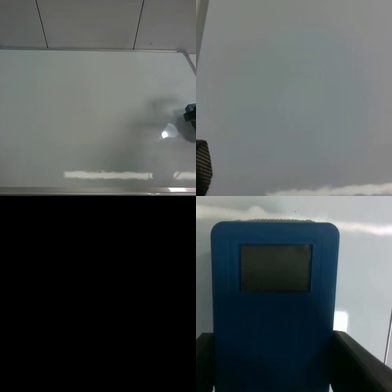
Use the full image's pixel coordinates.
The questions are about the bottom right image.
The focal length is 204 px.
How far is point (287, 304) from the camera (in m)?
0.10
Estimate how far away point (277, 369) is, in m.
0.10
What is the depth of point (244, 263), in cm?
9.3
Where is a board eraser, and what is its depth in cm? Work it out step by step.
Position in the image: (274, 314)
Edge pixels: (213, 306), (334, 306)
Size in pixels = 334 - 213 = 121 px
Physical size ≈ 5.7 cm
Depth = focal length · physical size / size in pixels = 204 · 5.7 / 121 = 9.6 cm
